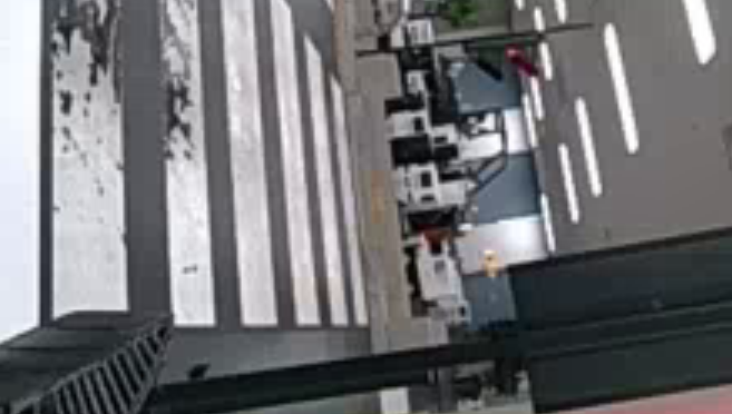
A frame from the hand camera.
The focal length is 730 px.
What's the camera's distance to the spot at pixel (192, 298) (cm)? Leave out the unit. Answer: 282.9
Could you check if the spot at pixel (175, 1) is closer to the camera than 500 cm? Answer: yes
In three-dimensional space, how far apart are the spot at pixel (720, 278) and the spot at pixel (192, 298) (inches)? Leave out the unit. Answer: 75.4
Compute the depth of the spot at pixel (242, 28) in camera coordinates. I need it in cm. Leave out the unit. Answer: 388.4
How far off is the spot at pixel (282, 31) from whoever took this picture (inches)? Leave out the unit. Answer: 186.2
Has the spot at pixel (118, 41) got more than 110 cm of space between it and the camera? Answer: yes
